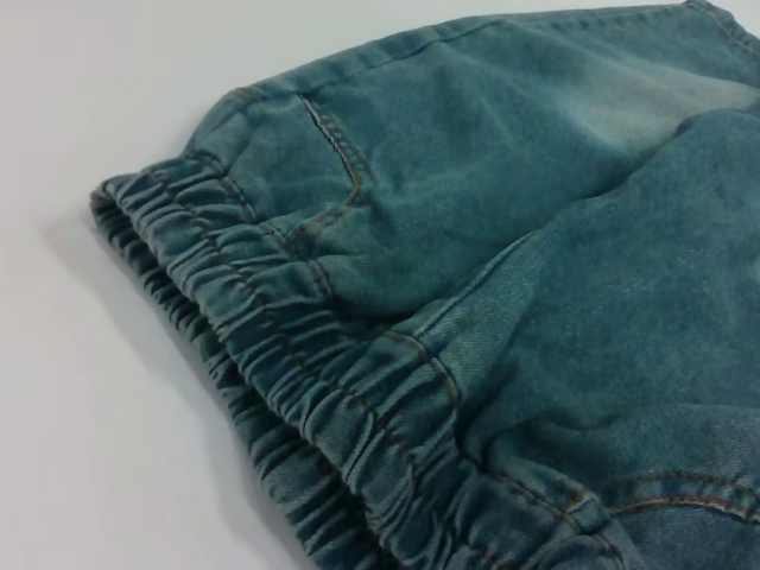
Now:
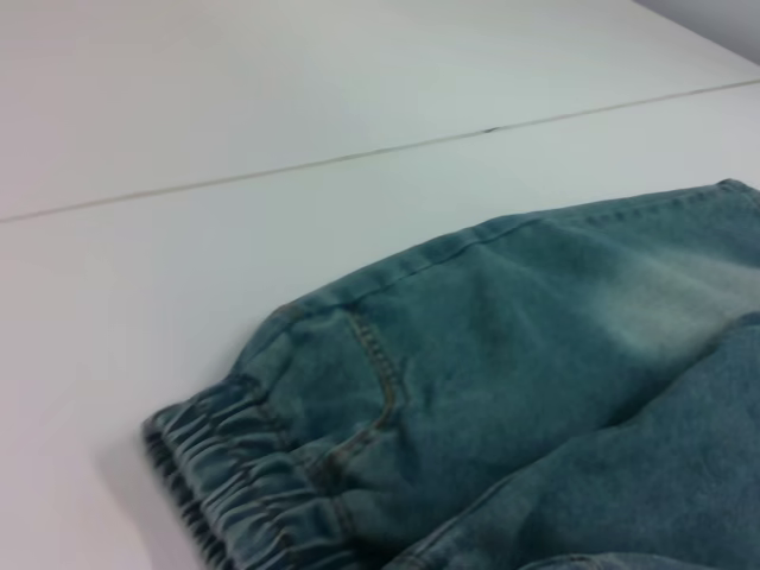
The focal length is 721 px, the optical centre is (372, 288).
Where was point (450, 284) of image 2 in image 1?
[413, 79]
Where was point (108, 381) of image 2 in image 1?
[45, 156]
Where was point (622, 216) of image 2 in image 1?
[587, 25]
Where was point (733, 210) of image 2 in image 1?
[694, 25]
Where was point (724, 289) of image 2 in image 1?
[689, 92]
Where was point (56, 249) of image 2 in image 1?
out of view
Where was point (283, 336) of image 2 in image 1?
[238, 116]
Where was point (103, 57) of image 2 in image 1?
out of view
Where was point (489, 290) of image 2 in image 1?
[455, 86]
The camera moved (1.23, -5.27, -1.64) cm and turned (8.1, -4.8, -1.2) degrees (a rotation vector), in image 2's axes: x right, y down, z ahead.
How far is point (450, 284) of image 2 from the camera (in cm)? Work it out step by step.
Match in image 1: (413, 79)
Lens distortion: small
Corrected for the turn = (413, 79) rotated by (-8.1, 4.8, 1.2) degrees = (475, 186)
Disparity in y = 186 - 284 = -98 px
Pixels from centre = 186 - 288 = -102 px
Depth = (focal length * move down - pixels from centre * move ahead) / disparity = (721 * (-5.27) - (-102) * (-1.64)) / (-98) = (-3799.67 - 167.28) / (-98) = -3966.95 / (-98) = 40.5 cm
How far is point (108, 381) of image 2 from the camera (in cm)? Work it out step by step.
Match in image 1: (45, 156)
Lens distortion: small
Corrected for the turn = (45, 156) rotated by (-8.1, 4.8, 1.2) degrees = (121, 256)
Disparity in y = 256 - 381 = -125 px
Pixels from centre = 256 - 288 = -32 px
Depth = (focal length * move down - pixels from centre * move ahead) / disparity = (721 * (-5.27) - (-32) * (-1.64)) / (-125) = (-3799.67 - 52.48) / (-125) = -3852.15 / (-125) = 30.8 cm
